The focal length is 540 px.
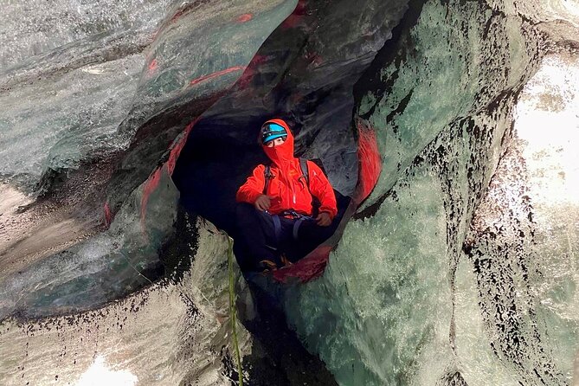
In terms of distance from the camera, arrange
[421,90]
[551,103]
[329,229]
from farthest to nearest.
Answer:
1. [329,229]
2. [421,90]
3. [551,103]

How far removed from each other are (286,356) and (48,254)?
2.18 ft

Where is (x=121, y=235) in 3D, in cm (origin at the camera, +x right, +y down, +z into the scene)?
(-44, 11, 139)

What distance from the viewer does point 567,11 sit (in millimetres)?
1038

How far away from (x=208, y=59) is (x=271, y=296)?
76 centimetres

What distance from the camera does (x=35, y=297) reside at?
4.29 ft

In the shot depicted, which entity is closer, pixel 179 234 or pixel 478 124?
pixel 478 124

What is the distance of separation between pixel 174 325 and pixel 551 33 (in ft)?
3.45

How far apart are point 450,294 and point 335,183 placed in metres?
1.51

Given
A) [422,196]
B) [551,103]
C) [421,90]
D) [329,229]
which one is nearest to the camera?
[551,103]

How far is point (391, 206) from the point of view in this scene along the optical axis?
1229 millimetres

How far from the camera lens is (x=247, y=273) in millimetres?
2021

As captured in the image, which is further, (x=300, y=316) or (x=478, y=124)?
(x=300, y=316)

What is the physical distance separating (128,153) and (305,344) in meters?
0.70

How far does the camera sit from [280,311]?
162 cm

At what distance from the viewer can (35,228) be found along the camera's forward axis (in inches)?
52.7

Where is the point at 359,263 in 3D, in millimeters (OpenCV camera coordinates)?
(172, 173, 1312)

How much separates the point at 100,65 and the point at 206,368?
764 millimetres

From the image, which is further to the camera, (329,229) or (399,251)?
(329,229)

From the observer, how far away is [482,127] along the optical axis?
0.99m

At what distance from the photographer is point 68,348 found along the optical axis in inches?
49.6

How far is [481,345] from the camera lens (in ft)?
3.28

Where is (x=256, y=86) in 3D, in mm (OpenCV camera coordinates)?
(-129, -419, 2100)
